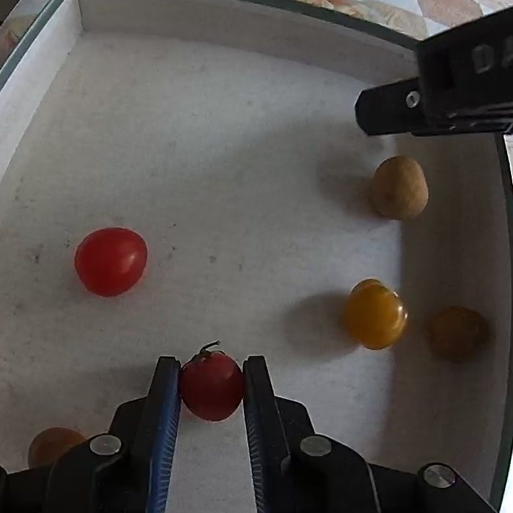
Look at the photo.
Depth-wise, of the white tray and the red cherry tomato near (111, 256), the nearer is the red cherry tomato.
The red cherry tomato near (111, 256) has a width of 2.3 cm.
